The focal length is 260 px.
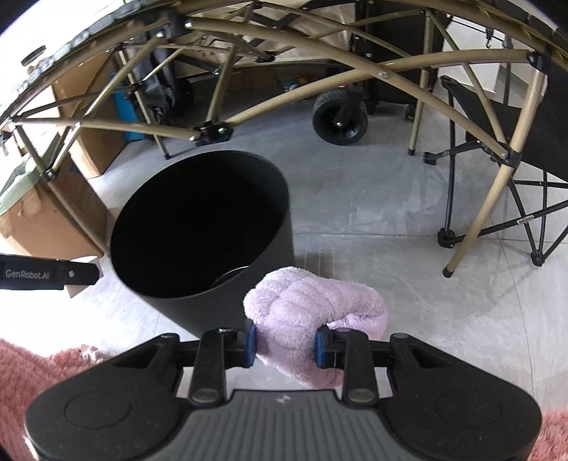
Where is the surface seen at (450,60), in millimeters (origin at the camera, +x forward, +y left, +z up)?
(177, -172, 204)

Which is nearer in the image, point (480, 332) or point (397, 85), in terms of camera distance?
point (397, 85)

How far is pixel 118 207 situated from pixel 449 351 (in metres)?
0.99

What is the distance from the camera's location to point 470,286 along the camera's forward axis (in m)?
0.47

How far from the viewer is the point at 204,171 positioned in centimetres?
35.3

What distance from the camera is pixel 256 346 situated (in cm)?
11.2

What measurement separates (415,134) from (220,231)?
621 mm

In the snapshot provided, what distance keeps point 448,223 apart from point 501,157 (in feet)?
1.00

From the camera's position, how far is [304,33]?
0.52m

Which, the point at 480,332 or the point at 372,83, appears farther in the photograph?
the point at 372,83

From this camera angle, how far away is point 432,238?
54.9cm

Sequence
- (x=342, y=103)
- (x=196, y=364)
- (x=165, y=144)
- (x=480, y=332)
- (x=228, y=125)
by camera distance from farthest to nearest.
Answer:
1. (x=165, y=144)
2. (x=342, y=103)
3. (x=480, y=332)
4. (x=228, y=125)
5. (x=196, y=364)

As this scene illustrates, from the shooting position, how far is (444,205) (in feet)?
1.97

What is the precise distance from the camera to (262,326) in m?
0.11

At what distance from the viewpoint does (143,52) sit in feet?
0.66

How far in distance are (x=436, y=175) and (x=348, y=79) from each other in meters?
0.58

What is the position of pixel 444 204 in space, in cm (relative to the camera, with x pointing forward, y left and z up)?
(60.3, -42.2, 13.6)
